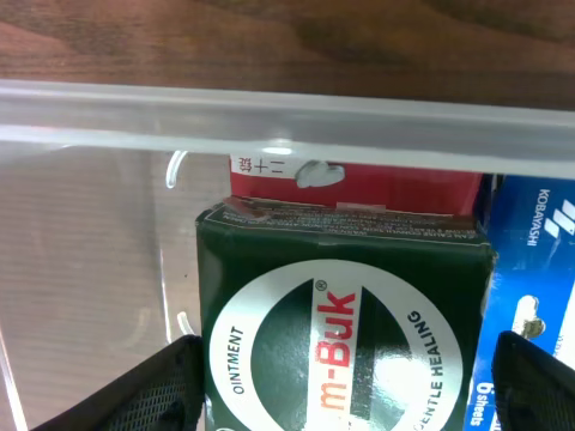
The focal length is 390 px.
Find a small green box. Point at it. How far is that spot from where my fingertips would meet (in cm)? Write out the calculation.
Where the fingertips would meet: at (336, 354), depth ≈ 9.5 cm
Small green box: at (342, 293), depth ≈ 7.9 cm
Forward = object depth − fingertip depth = 7.9 − 9.5 = -1.6 cm
Right of the fingertips ≈ 0.1 cm
Down from the fingertips ≈ -1.8 cm
Distance = √(forward² + right² + down²) = √((-1.6)² + 0.1² + (-1.8)²) = 2.4 cm
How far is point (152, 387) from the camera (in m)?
0.070
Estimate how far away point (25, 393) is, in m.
0.186
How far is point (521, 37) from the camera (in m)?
0.122
